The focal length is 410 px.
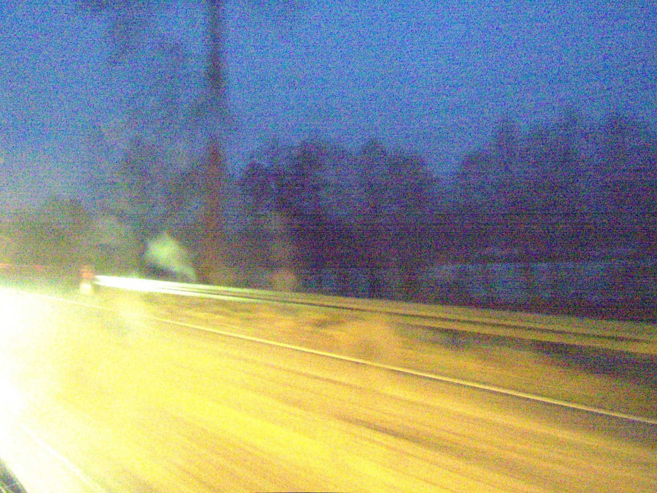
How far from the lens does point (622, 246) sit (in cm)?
3755

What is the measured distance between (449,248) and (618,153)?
816 inches

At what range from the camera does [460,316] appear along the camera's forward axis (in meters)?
40.8

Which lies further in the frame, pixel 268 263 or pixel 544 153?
pixel 268 263

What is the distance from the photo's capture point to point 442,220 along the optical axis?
27987mm

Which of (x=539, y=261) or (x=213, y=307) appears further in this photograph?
(x=539, y=261)

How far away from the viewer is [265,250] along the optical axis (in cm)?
6168

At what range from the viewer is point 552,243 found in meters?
41.5

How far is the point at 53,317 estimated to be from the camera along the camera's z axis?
922 cm

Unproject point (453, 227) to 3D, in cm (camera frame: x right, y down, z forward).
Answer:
(882, -129, 2981)

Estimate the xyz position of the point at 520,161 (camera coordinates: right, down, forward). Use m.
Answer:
(18.25, -7.92, 40.31)

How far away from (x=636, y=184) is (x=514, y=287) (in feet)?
86.7

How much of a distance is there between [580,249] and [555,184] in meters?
7.24

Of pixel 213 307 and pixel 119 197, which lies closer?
pixel 213 307

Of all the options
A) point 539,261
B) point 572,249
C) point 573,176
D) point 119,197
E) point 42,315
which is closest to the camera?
point 42,315

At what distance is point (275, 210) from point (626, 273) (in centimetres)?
3692

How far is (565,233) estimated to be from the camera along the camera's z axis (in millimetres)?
39873

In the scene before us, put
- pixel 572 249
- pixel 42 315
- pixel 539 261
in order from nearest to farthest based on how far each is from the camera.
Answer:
pixel 42 315, pixel 572 249, pixel 539 261

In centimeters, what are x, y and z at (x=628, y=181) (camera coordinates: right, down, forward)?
(2430, -513, 3485)

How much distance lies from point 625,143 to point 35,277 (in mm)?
47033

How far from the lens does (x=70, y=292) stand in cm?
1503

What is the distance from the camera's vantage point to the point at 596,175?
42312 mm

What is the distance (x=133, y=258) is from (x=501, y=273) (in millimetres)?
44176
